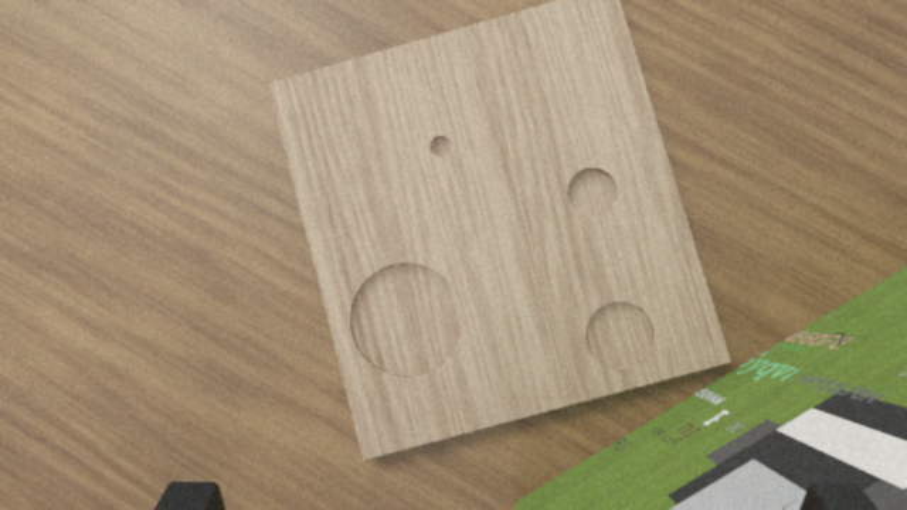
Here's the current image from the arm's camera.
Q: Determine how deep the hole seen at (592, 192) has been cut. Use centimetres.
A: 0.4
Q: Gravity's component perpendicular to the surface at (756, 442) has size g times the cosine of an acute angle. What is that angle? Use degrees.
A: 90
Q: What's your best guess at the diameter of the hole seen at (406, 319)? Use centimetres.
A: 4.6
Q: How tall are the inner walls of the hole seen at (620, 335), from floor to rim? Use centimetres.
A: 0.3
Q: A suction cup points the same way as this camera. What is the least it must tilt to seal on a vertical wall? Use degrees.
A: 85
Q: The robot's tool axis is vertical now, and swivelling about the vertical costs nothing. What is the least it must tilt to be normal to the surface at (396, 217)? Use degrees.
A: 0
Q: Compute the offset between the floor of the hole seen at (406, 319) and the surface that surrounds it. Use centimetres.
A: 0.3
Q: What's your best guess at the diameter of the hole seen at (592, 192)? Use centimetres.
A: 2.0
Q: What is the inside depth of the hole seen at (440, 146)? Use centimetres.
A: 0.3
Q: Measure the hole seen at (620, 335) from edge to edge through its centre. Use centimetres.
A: 2.7
